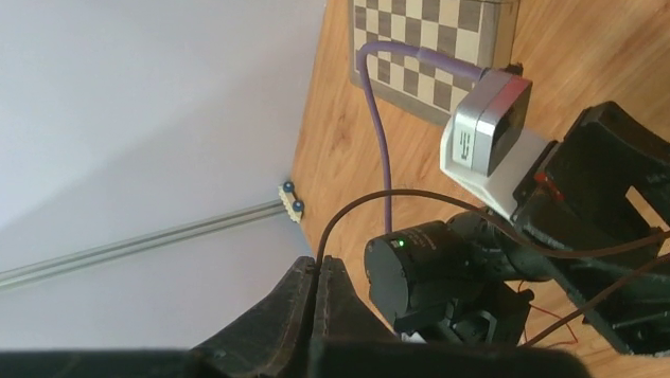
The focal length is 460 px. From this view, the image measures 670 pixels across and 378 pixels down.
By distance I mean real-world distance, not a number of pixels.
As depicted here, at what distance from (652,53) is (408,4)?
0.275 metres

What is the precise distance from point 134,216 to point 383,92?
27.45 inches

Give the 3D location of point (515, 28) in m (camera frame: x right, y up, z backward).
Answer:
(0.172, 0.153, -0.439)

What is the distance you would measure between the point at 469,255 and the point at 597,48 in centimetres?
21.3

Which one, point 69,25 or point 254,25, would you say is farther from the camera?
point 254,25

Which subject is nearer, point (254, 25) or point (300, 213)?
point (254, 25)

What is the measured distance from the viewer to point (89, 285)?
3.460ft

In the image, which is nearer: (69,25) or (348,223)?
(69,25)

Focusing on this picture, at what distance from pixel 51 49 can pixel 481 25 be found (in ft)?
1.887

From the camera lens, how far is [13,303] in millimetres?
1002

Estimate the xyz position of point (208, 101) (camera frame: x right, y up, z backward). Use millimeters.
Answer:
(-234, 161, -844)

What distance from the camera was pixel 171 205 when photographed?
1.066 metres

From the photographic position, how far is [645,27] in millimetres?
336

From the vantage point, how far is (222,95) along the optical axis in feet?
2.786

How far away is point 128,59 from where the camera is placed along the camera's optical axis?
0.705 m

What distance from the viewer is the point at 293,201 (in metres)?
1.141

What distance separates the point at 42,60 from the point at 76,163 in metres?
0.236

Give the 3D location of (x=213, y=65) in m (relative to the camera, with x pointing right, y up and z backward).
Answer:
(-0.207, 0.211, -0.783)

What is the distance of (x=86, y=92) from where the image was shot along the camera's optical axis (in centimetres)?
72.0

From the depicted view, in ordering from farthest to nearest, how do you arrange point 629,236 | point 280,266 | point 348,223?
point 280,266, point 348,223, point 629,236

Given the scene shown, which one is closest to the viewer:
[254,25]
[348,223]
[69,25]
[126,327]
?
[69,25]

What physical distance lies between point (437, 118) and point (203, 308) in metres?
0.784

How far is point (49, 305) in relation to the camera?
101.3 cm
